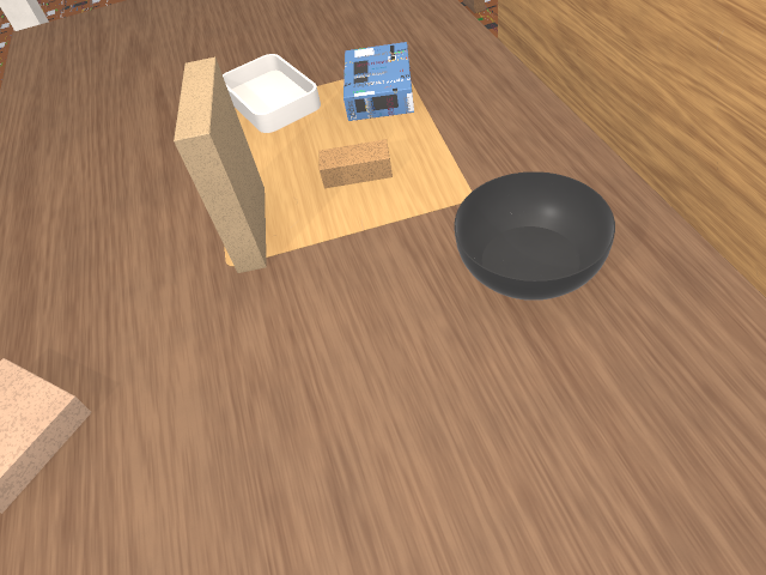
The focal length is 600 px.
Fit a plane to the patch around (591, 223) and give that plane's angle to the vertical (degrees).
Approx. 26°.
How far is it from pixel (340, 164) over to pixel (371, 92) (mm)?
Approx. 128 millimeters.
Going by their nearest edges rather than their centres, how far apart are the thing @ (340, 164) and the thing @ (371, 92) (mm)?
Approx. 85 millimeters.
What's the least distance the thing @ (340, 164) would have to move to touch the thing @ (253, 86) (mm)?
Approx. 112 millimeters.
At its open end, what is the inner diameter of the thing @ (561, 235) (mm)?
Approx. 133 millimeters.
